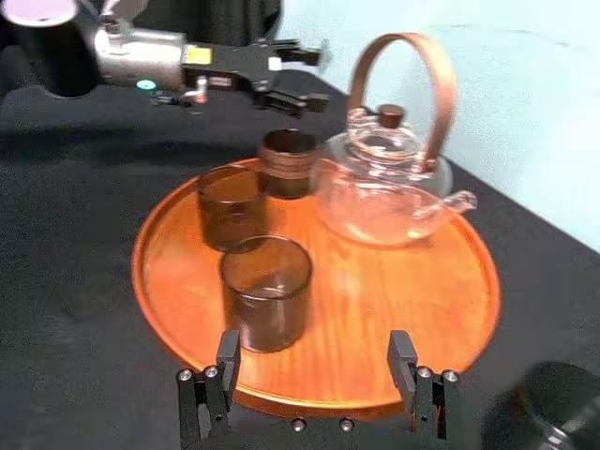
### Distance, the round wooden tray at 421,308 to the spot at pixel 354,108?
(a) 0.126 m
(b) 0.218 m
b

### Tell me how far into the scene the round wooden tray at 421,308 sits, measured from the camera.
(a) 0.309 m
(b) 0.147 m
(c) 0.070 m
a

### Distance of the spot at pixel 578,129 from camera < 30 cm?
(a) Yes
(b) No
b

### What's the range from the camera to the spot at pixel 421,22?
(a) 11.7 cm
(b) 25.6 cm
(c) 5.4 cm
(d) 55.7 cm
d

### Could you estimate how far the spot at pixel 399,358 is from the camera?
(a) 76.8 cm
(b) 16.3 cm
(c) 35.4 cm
b

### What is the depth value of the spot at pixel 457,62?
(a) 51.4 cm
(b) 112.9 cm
a

